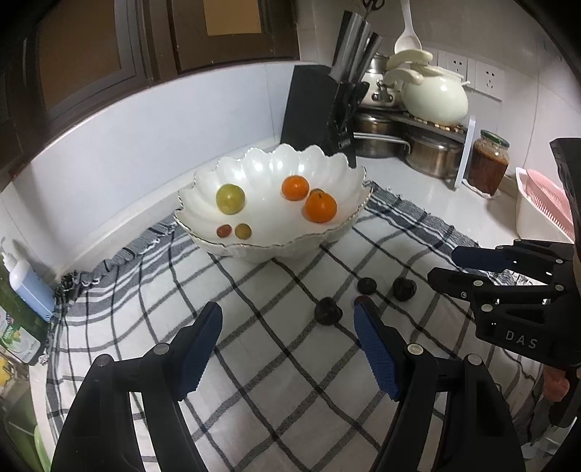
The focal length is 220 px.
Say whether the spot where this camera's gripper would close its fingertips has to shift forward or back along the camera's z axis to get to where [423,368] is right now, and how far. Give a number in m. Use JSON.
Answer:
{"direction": "back", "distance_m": 0.071}

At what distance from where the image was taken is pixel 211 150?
40.7 cm

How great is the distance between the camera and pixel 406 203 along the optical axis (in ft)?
1.15

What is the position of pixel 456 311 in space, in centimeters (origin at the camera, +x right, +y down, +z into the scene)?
(20.1, 7.7, 20.2)

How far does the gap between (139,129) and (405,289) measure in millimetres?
458

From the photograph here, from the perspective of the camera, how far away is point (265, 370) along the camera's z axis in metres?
0.19

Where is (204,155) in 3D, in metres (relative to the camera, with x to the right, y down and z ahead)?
(-0.168, -0.184, 0.404)

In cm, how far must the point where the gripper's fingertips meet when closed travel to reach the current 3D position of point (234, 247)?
10.2

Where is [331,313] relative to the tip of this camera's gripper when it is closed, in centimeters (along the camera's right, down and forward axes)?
(4.3, 3.0, 7.9)

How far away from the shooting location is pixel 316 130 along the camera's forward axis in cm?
37.4

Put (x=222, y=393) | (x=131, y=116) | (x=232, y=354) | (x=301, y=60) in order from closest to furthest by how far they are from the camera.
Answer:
(x=222, y=393), (x=232, y=354), (x=131, y=116), (x=301, y=60)

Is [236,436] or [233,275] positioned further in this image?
[233,275]

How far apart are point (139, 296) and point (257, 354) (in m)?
0.19

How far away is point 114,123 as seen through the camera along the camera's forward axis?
239 millimetres

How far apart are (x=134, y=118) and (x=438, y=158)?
607 millimetres

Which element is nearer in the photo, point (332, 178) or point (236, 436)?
point (236, 436)

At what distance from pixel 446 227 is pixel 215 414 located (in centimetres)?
39.8

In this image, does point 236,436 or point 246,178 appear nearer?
point 236,436

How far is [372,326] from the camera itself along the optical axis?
91 mm

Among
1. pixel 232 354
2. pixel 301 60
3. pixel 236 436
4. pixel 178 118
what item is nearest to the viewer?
pixel 236 436

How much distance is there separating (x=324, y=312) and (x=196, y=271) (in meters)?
0.18

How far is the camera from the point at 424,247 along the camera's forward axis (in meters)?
0.28

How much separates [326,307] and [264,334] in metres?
0.07

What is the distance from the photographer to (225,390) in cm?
17.5

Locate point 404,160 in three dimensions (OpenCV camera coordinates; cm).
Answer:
(30.4, -22.6, 49.6)

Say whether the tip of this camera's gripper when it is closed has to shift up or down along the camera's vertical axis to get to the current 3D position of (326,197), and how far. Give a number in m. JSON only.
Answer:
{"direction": "up", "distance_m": 0.104}

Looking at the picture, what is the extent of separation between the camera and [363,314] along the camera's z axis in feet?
0.34
